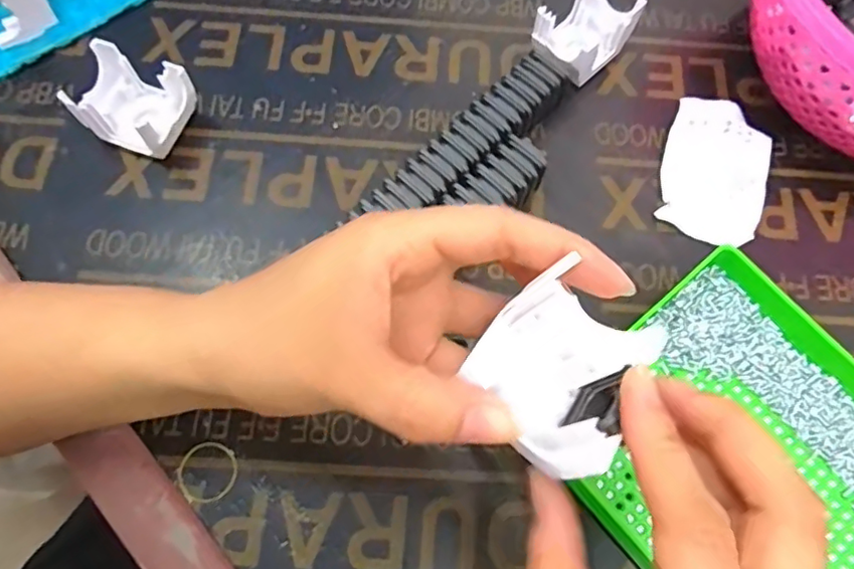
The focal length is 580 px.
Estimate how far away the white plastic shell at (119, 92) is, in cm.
34.1
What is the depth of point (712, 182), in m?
0.348
